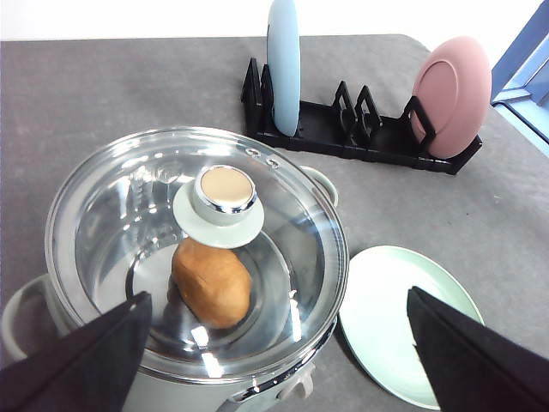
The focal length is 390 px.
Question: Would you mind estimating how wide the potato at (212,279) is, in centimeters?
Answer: ~8.9 centimeters

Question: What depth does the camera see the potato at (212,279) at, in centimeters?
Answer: ~34.4 centimeters

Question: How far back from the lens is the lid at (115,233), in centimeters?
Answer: ~37.1 centimeters

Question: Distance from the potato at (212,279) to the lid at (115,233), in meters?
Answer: ~0.107 meters

